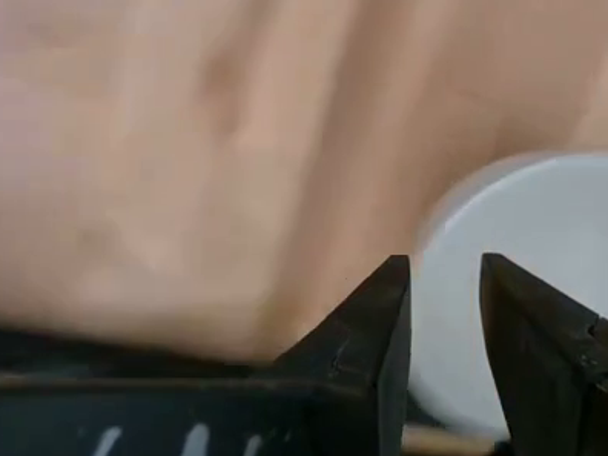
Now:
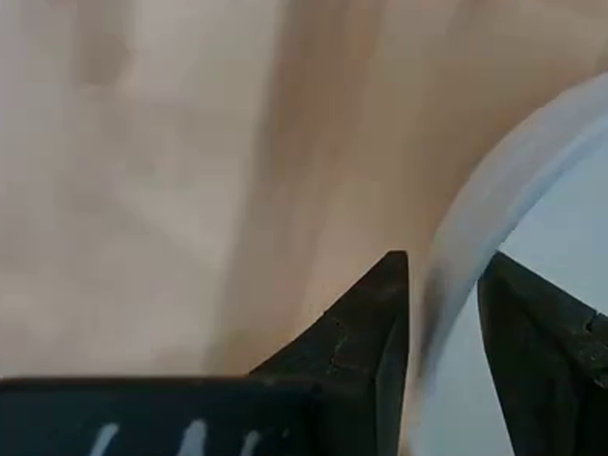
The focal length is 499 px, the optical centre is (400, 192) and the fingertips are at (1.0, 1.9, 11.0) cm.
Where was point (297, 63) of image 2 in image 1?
[331, 131]
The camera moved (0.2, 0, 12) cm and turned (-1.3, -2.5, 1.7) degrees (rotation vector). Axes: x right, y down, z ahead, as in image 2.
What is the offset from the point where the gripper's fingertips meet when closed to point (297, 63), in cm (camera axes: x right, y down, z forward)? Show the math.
Same point in image 1: (331, 131)
Lens distortion: small
With the camera's turn undone = (331, 131) rotated by (1.3, 2.5, -1.7) degrees = (351, 122)
Shift in y = 122 - 63 = 59 px
Pixels from centre = 122 - 192 = -70 px
Depth = (focal length * move down - pixels from centre * move ahead) / shift = (499 * 0 - (-70) * 12) / 59 = (0 - (-840)) / 59 = 840 / 59 = 14.2 cm
Right of the camera = (x - centre x) * depth / focal length = (297 - 400) * 14.2 / 499 = -2.9 cm
Down from the camera = (y - centre y) * depth / focal length = (63 - 192) * 14.2 / 499 = -3.7 cm
Offset = (right, down, depth) - fingertips = (-2.9, -3.7, 14.2) - (1.0, 1.9, 11.0) = (-3.9, -5.6, 3.2) cm
Between the fingers? no
